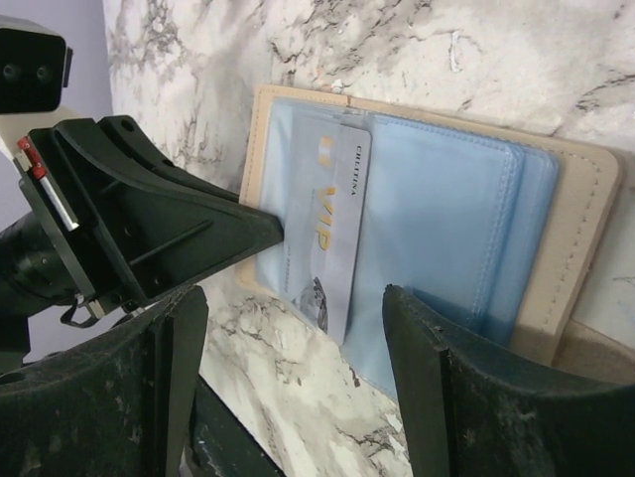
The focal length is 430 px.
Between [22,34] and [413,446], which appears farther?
[22,34]

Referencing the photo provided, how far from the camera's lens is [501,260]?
113 millimetres

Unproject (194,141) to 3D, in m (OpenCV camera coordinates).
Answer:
(-0.095, -0.075, 0.333)

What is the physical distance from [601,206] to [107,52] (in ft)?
2.280

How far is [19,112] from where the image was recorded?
21.8 cm

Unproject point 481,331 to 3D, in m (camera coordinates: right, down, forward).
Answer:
(0.046, 0.026, 0.121)

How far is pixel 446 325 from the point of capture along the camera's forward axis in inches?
4.04

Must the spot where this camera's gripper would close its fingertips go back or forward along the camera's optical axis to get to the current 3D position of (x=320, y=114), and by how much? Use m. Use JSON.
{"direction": "forward", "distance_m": 0.022}

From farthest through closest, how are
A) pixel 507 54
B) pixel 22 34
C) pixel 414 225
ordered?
pixel 22 34, pixel 414 225, pixel 507 54

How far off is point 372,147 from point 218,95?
0.565 feet

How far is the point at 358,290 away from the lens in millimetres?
163

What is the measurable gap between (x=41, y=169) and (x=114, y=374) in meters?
0.163

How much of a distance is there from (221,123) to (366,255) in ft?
0.565

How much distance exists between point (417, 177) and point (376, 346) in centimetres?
6.5

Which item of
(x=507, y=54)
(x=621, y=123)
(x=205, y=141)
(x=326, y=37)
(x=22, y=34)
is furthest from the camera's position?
(x=205, y=141)

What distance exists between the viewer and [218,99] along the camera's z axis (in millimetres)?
285

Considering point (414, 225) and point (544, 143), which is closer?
point (544, 143)

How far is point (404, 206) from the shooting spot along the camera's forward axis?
13.8 centimetres

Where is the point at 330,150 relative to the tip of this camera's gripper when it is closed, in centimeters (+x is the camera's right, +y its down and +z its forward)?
(1.3, -5.4, 1.8)

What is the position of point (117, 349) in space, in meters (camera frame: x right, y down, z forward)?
(-0.041, 0.023, 0.088)

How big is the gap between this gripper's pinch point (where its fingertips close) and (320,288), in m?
0.036

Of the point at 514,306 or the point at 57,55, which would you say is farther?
the point at 57,55

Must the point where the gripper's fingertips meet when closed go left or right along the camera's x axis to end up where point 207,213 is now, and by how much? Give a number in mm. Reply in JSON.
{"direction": "left", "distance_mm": 45}

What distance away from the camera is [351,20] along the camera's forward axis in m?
0.164

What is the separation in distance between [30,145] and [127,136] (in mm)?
46

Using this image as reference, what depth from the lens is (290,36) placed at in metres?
0.202

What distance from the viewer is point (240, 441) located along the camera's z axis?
0.323 m
